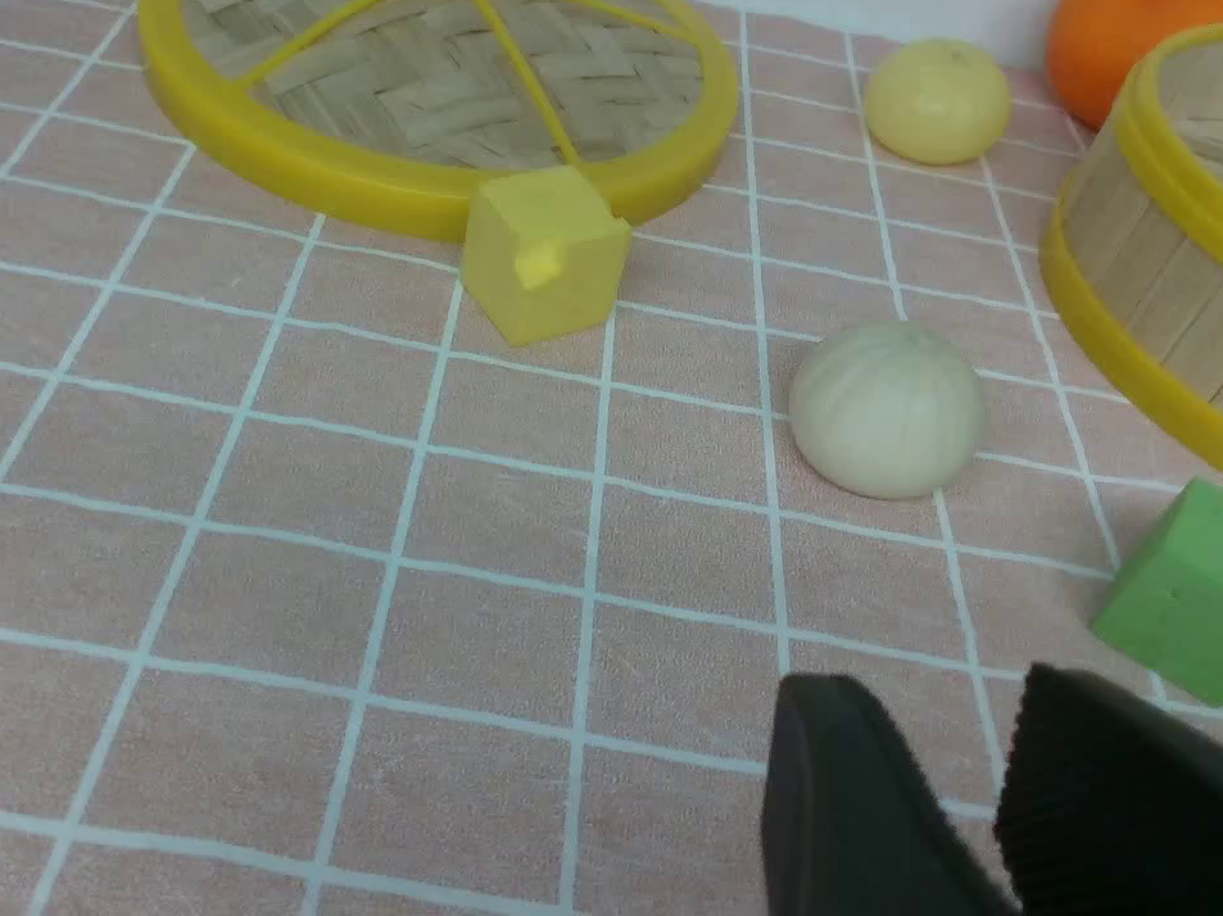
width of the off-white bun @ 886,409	5.2 centimeters
